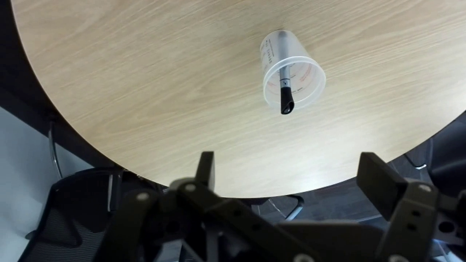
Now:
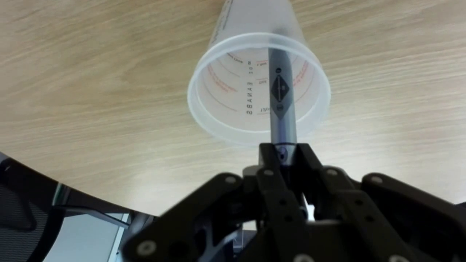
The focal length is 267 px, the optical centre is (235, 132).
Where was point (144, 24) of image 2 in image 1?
[218, 59]
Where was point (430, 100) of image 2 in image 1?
[378, 76]
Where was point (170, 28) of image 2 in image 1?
[232, 59]
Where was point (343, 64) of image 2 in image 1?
[326, 64]
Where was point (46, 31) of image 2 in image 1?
[163, 70]
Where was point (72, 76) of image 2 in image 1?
[170, 94]
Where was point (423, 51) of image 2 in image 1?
[366, 51]
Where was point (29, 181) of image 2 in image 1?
[78, 198]
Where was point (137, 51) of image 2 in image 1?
[211, 74]
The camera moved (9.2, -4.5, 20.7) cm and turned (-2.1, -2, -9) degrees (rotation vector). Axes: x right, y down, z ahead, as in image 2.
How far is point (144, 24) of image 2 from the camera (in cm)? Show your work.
Same point in image 1: (218, 59)
Lens distortion: small
Without the rotation = (218, 59) rotated by (2.1, 2, 9) degrees = (240, 47)
Parallax in x = 240 - 144 = 96 px
Pixels from centre = 240 - 235 = 5 px
Depth = (focal length · move right - pixels from centre · move ahead) / parallax = (267 · 9.2 - 5 · 20.7) / 96 = (2456.4 - 103.5) / 96 = 2352.9 / 96 = 24.5 cm
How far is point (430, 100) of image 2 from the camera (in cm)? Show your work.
Same point in image 1: (378, 76)
Lens distortion: small
Without the rotation = (378, 76) rotated by (2.1, 2, 9) degrees = (399, 89)
Parallax in x = 399 - 430 = -31 px
Pixels from centre = 399 - 235 = 164 px
Depth = (focal length · move right - pixels from centre · move ahead) / parallax = (267 · 9.2 - 164 · 20.7) / (-31) = (2456.4 - 3394.8) / (-31) = -938.4 / (-31) = 30.3 cm
